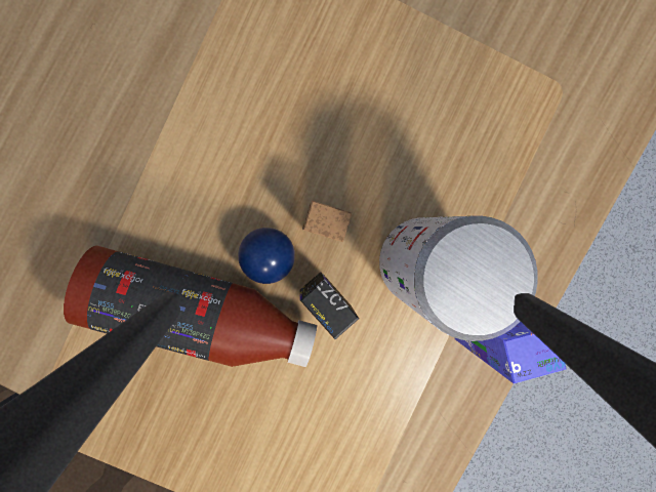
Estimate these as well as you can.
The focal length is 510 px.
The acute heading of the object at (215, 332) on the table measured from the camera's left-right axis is 16 deg.
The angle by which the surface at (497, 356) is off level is 90 deg.
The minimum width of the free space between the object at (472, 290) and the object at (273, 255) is 2.5 inches.
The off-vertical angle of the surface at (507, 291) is 90 deg.
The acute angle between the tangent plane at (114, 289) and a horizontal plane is 17 deg.
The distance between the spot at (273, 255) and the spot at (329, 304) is 2.0 inches.
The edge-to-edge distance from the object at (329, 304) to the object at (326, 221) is 1.0 inches.
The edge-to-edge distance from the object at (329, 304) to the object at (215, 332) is 0.2 inches.
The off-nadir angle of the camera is 4 deg.
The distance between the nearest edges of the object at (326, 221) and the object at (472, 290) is 1.3 inches.
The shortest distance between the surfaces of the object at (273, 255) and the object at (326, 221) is 0.5 inches.
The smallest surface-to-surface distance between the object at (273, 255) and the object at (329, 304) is 0.6 inches.
